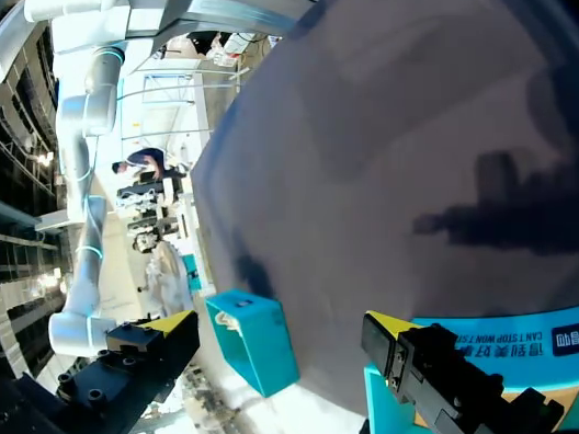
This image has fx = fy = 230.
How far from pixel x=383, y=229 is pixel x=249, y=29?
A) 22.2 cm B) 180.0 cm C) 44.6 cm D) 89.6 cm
D) 89.6 cm
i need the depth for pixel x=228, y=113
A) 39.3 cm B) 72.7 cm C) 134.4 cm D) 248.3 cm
B) 72.7 cm
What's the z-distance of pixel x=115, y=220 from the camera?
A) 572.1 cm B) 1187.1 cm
A) 572.1 cm
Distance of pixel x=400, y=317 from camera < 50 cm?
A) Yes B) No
A) Yes
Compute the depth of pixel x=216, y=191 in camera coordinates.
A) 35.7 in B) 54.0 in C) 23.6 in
A) 35.7 in
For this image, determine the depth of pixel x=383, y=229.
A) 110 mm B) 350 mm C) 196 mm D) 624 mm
B) 350 mm
